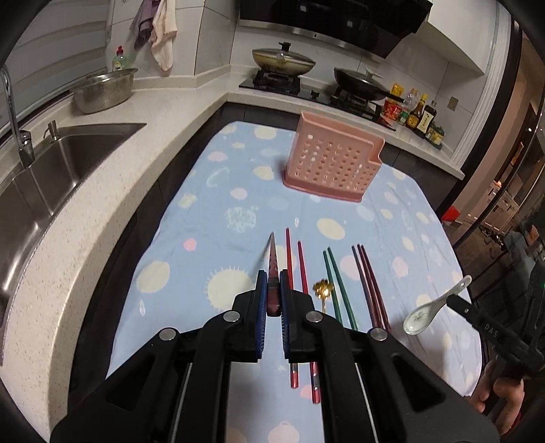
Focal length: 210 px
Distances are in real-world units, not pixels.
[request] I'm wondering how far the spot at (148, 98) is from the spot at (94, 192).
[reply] Around 50.8cm
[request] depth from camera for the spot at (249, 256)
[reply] Around 29.0cm
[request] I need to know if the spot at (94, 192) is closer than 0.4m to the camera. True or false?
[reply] True
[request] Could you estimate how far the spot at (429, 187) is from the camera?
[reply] Around 92.6cm
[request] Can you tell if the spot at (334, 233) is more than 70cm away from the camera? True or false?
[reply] False
